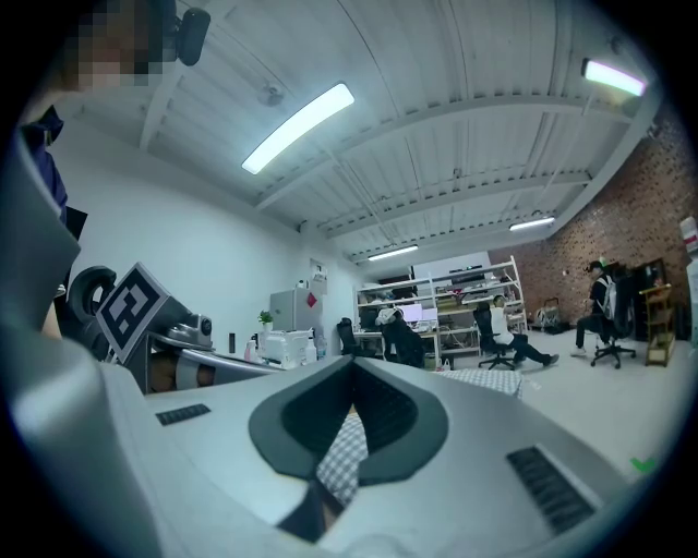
**dist the spot at pixel (418, 340) to the spot at pixel (401, 165)?
[A] 2.41 m [B] 5.25 m**
A

**the depth at the spot at pixel (413, 155)?
[A] 1.01 m [B] 1.62 m [C] 2.61 m [D] 4.22 m**
B

**Camera-to-spot at pixel (380, 346) range?
[A] 3.53 m [B] 1.97 m**
A

